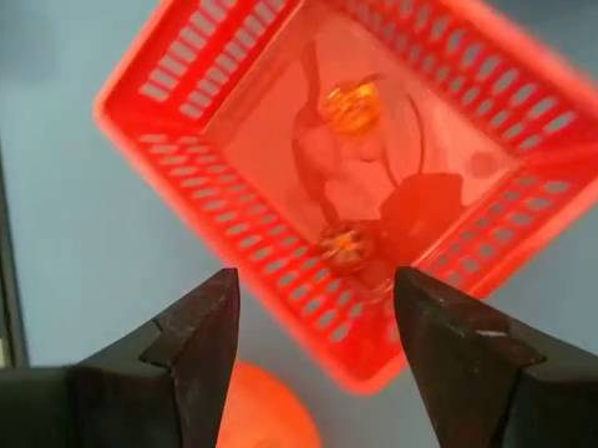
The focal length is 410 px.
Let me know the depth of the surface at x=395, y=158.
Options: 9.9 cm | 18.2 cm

18.2 cm

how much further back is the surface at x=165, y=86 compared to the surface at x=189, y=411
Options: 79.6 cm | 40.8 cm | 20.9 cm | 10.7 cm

10.7 cm

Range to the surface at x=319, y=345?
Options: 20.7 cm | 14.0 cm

14.0 cm

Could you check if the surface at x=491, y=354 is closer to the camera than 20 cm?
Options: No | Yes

Yes

